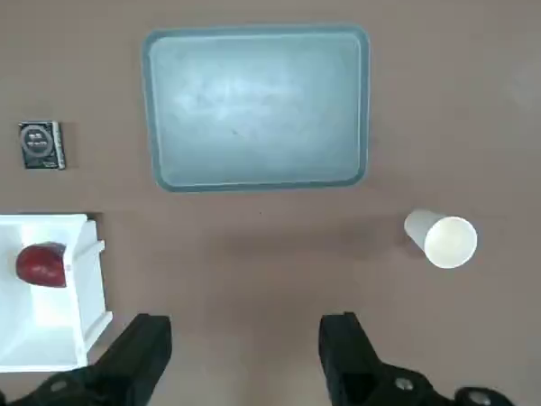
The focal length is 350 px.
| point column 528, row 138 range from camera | 58.2 cm |
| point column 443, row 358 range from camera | 66.2 cm |
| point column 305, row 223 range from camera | 60.0 cm |
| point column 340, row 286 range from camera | 62.5 cm |
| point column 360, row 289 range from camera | 62.8 cm |
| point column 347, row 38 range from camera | 54.0 cm |
